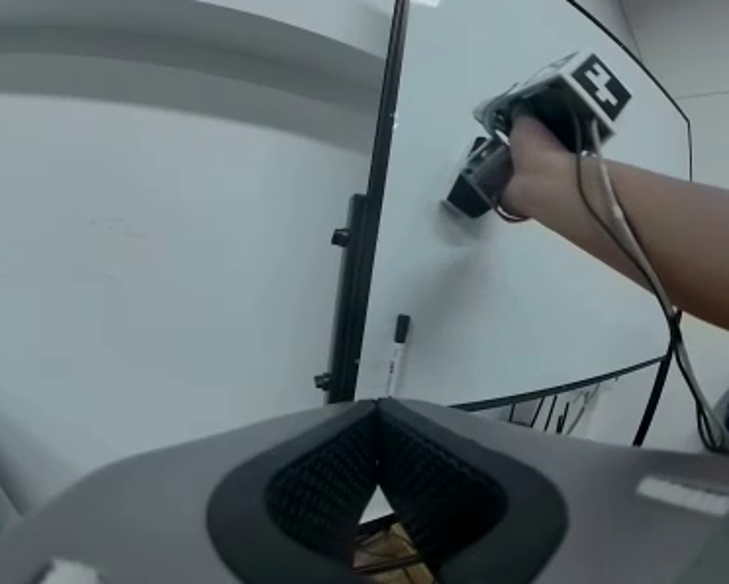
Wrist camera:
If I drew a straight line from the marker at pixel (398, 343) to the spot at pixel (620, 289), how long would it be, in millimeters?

605

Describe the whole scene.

A whiteboard with a dark frame stands in front of a pale wall, and an arm reaches in from the right holding a device with cables attached. A marker with a black cap is seen against the board, just above the gripper. The gripper's dark, textured fingers fill the bottom of the view.

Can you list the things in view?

A whiteboard, a marker, a person's arm, a hand-held device with a black and white square marker on it, some cables, and the camera's own gripper.

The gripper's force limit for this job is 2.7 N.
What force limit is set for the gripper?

2.7 N

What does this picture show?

A person's hand holds a device with a dark block at its end against a whiteboard, seen from a camera mounted on a gripper.

